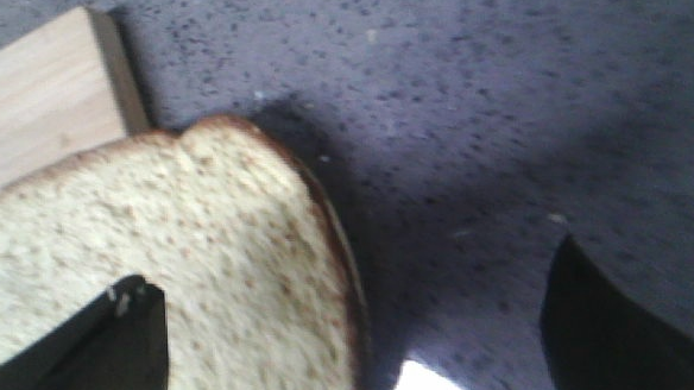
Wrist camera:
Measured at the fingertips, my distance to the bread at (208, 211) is 6 cm.
